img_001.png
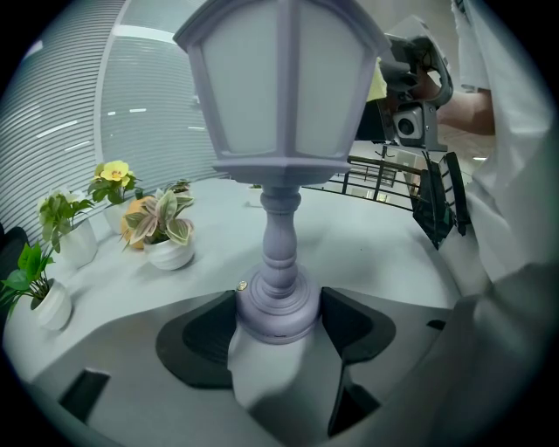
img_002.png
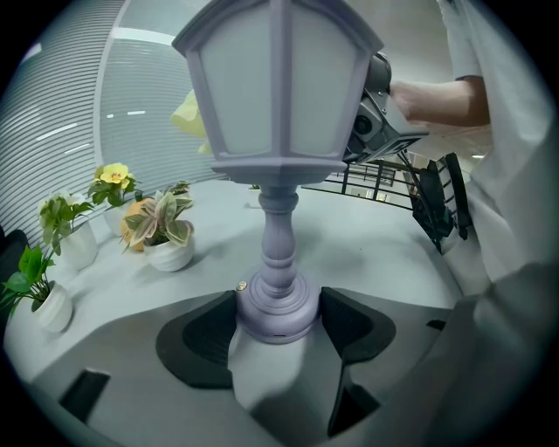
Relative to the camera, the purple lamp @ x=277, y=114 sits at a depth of 1.2 inches.
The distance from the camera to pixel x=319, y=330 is 3.3 inches.
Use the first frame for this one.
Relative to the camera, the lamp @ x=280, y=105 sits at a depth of 1.1 inches.
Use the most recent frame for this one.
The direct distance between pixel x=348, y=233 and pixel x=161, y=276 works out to 11.2 inches.
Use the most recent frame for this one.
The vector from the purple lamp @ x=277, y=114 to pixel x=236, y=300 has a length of 4.0 inches.
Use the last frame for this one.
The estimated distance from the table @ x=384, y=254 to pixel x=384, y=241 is 1.6 inches.
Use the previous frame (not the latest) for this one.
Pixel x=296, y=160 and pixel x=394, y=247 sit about 9.5 inches from each other.
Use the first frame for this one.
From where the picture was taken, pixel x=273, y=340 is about 3.2 inches away.
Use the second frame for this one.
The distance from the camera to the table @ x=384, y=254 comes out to 6.4 inches.
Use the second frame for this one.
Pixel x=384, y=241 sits 7.5 inches from the camera.
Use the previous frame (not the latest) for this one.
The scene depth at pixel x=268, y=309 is 3.0 inches.
